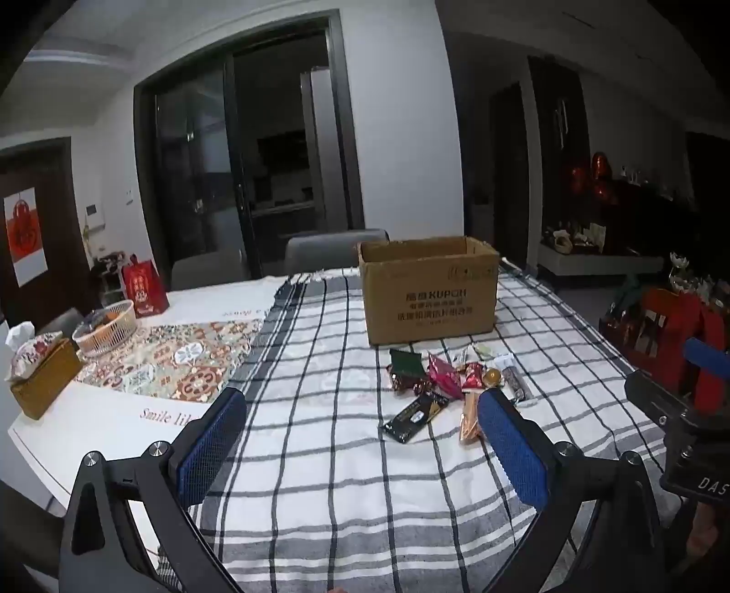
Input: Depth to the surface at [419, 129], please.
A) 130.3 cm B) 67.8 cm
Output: A)
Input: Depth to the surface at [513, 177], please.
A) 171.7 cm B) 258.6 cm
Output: B)
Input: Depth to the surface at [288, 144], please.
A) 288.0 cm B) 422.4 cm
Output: A)
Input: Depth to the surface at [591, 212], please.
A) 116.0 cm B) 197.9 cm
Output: B)
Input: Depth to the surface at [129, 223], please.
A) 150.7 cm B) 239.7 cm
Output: A)
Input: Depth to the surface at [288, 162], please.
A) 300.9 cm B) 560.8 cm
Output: A)
